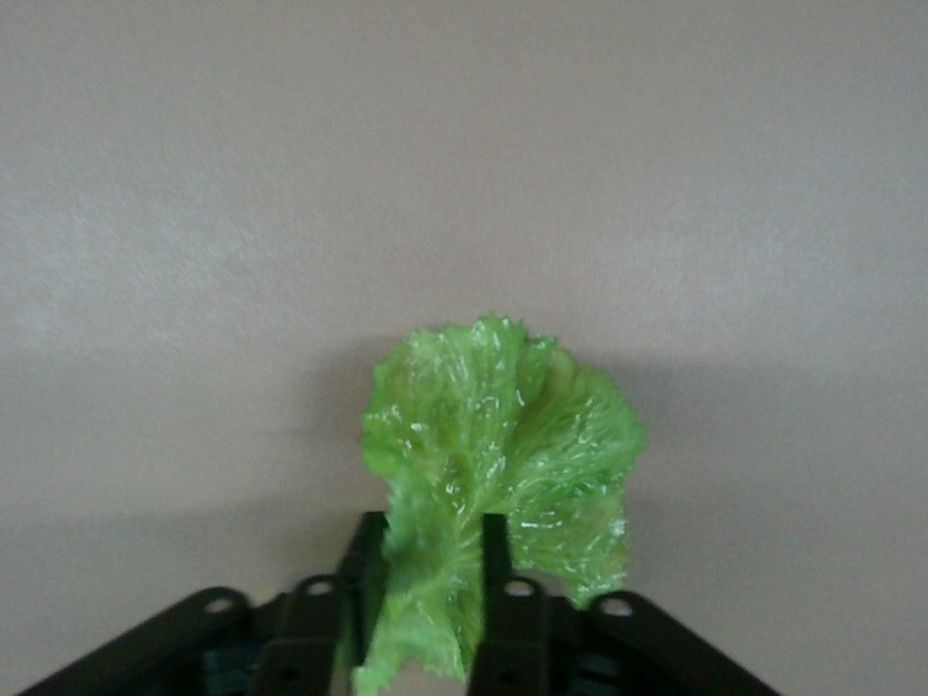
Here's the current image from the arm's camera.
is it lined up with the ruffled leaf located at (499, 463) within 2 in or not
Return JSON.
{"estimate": true}
